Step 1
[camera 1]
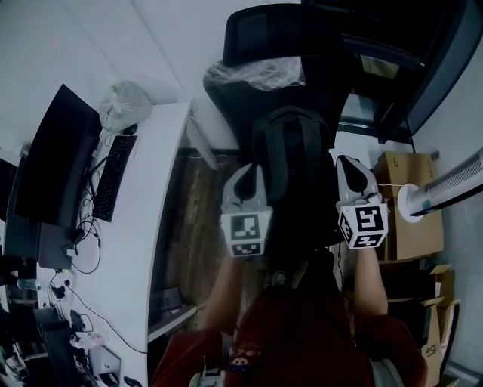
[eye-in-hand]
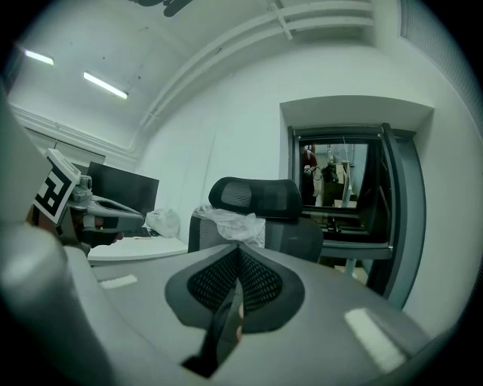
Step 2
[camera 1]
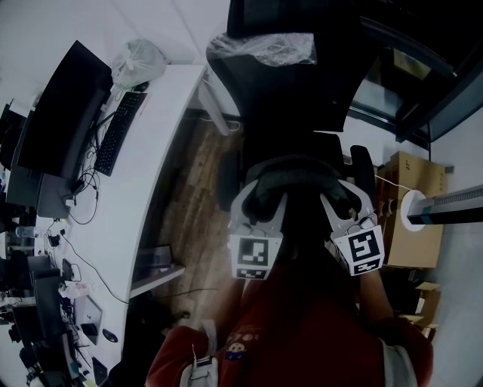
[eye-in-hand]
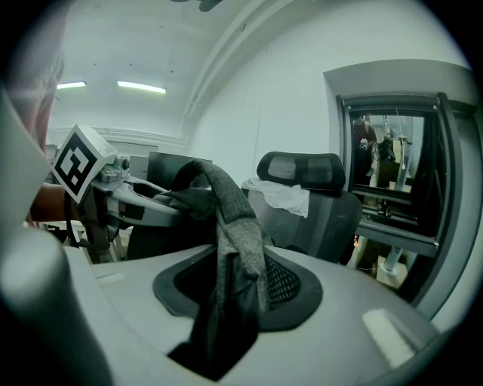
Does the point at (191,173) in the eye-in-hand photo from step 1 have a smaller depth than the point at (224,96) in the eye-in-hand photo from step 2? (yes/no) yes
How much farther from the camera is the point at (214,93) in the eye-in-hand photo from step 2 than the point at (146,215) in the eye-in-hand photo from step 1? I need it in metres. 1.401 m
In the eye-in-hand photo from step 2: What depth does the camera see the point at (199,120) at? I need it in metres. 2.969 m
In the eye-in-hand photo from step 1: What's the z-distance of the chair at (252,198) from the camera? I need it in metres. 0.460 m
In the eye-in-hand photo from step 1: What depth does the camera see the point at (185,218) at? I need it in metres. 0.928 m
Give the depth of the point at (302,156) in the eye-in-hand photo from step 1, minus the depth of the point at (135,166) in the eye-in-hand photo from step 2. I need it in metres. -0.192 m
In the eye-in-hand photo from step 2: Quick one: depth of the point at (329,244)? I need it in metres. 0.318 m
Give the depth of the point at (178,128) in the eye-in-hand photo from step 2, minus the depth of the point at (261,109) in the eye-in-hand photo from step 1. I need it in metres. 2.424 m
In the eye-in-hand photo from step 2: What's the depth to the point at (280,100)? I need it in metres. 0.704 m
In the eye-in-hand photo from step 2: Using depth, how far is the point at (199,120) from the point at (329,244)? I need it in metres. 3.777 m
